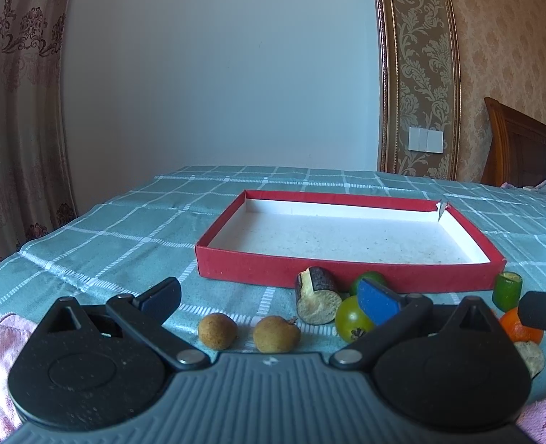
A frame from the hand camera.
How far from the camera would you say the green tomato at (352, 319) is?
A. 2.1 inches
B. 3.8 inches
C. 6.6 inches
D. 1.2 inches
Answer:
C
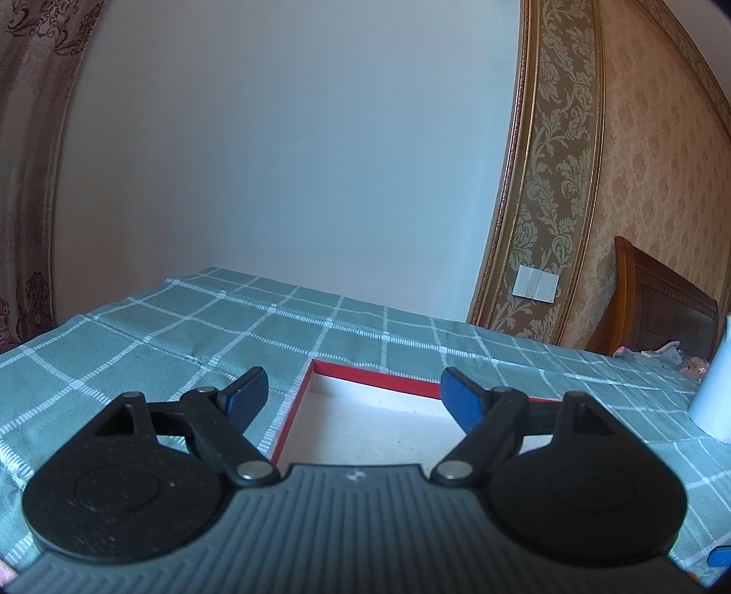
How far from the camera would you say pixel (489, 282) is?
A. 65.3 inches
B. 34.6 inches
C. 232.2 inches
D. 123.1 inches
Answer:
B
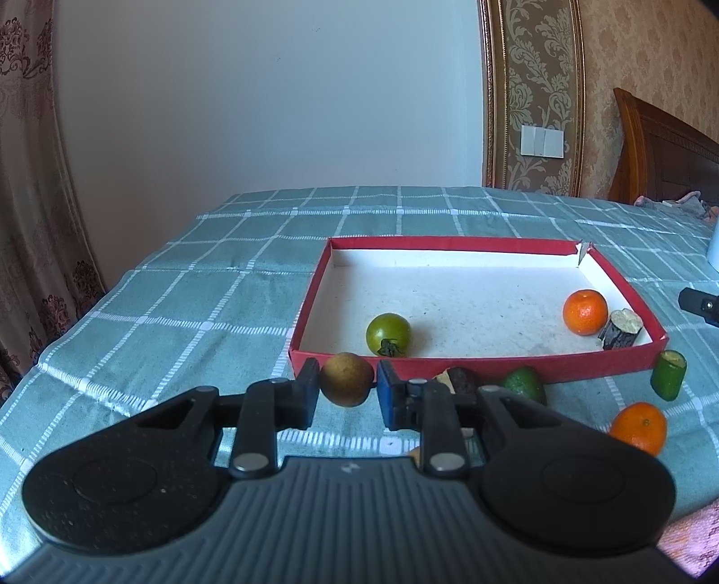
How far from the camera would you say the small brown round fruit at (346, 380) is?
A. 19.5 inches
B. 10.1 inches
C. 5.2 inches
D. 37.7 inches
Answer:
C
